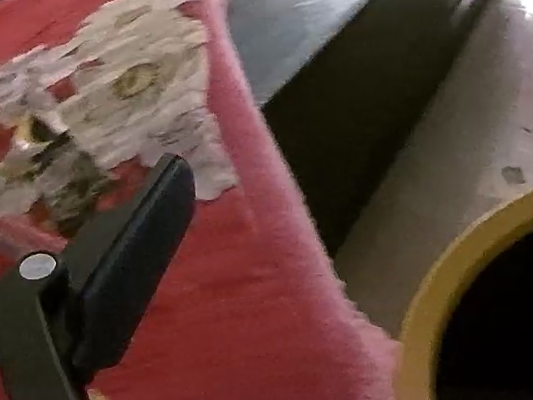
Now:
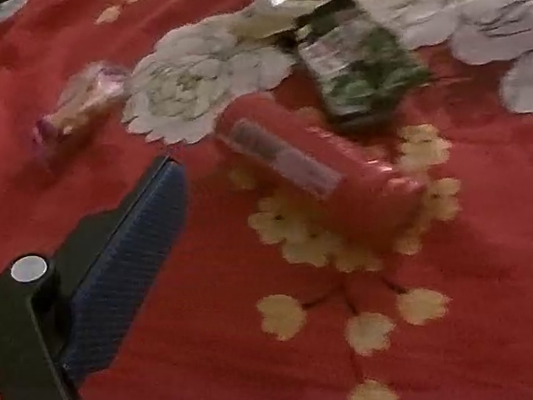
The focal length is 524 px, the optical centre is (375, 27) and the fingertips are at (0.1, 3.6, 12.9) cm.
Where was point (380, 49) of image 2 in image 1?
[83, 169]
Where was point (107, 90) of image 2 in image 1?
out of view
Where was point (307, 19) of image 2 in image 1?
[39, 157]
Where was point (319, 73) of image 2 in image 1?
[47, 194]
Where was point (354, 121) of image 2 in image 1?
[69, 223]
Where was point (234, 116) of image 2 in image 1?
out of view
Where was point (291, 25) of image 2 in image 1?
[31, 164]
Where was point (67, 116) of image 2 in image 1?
out of view
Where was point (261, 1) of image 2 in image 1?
[14, 149]
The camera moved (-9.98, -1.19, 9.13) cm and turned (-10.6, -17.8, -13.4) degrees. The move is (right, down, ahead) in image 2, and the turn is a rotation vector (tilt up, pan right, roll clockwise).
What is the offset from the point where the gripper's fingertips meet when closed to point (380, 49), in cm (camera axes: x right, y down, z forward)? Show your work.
Same point in image 1: (83, 169)
Lens distortion: too large to triangulate
Estimated depth ≈ 24.8 cm
Right of the camera = (x - centre x) * depth / focal length = (380 - 375) * 24.8 / 524 = 0.2 cm
Down from the camera = (y - centre y) * depth / focal length = (49 - 27) * 24.8 / 524 = 1.0 cm
Offset = (right, down, depth) - fingertips = (0.2, 1.0, 24.8) - (0.1, 3.6, 12.9) = (0.1, -2.6, 11.9) cm
Between the fingers? no
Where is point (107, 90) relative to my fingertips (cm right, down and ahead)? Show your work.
Same point in image 1: out of view, so can't triangulate
Estimated depth ≈ 26.4 cm
Right of the camera ≈ -15.0 cm
Down from the camera ≈ 3.5 cm
Offset = (right, down, depth) - fingertips = (-15.0, 3.5, 26.4) - (0.1, 3.6, 12.9) = (-15.1, -0.1, 13.5) cm
Between the fingers? no
